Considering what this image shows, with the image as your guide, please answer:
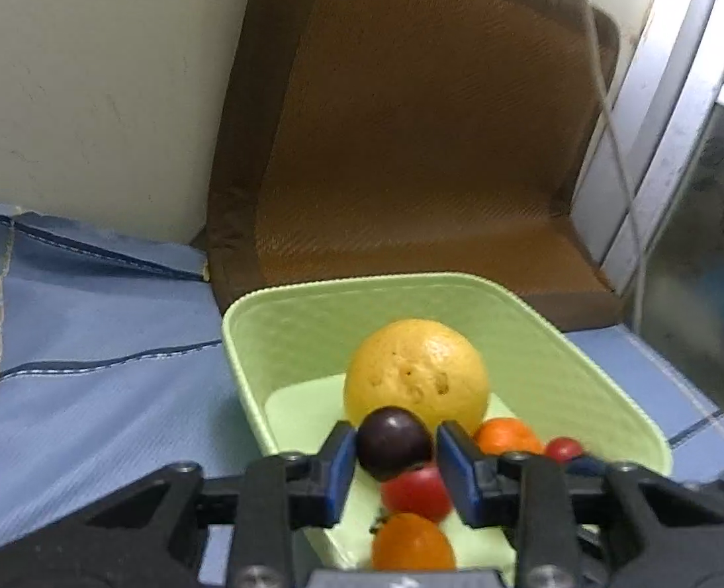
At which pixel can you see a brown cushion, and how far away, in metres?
(412, 129), 0.371 metres

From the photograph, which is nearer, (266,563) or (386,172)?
(266,563)

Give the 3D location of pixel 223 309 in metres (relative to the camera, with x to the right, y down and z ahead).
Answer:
(-0.092, 0.009, 0.319)

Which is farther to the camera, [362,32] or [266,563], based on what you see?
[362,32]

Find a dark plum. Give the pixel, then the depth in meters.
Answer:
[396,438], 0.143 meters

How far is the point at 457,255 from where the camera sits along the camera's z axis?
41.4 cm

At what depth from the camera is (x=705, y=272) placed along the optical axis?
0.45m

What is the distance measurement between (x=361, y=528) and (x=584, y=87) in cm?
43.8

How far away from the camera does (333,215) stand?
1.277 ft

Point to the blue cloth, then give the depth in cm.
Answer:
(61, 393), 21.7 cm

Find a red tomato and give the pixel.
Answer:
(417, 493)

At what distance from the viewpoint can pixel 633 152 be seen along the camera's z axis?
0.47 meters

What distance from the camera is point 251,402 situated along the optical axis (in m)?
0.18

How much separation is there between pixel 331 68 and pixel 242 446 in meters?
0.25

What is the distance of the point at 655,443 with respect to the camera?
0.649 feet

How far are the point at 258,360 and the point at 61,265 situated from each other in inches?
6.89

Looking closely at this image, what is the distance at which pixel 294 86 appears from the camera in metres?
0.31

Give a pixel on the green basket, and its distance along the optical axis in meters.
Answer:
[366,284], 0.269 meters

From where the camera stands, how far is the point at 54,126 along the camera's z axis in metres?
0.27

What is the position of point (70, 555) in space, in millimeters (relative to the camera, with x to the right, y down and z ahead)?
(-45, 38, 57)

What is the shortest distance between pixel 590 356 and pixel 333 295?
0.719 feet

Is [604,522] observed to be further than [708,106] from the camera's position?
No
